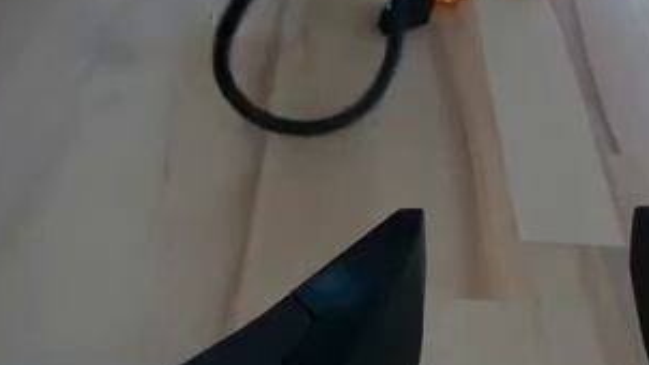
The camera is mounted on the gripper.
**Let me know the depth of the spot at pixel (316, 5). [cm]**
roughly 33.3 cm

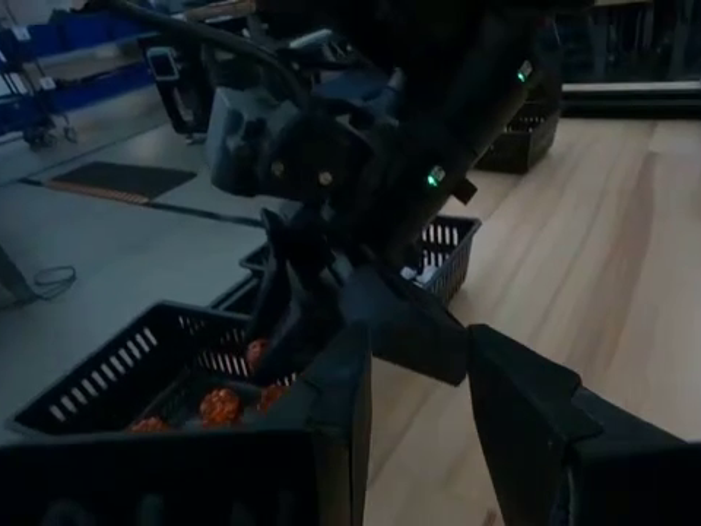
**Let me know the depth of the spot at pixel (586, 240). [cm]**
roughly 38.4 cm

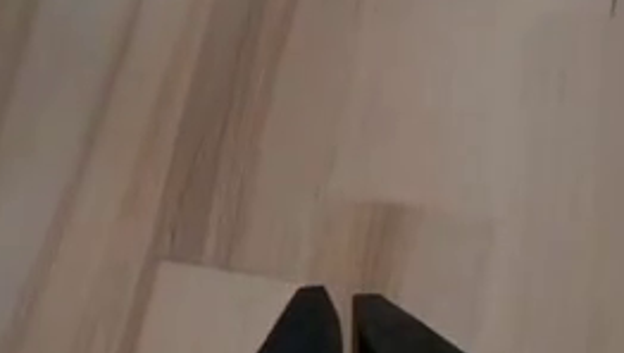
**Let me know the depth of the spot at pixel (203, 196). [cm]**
roughly 21.2 cm

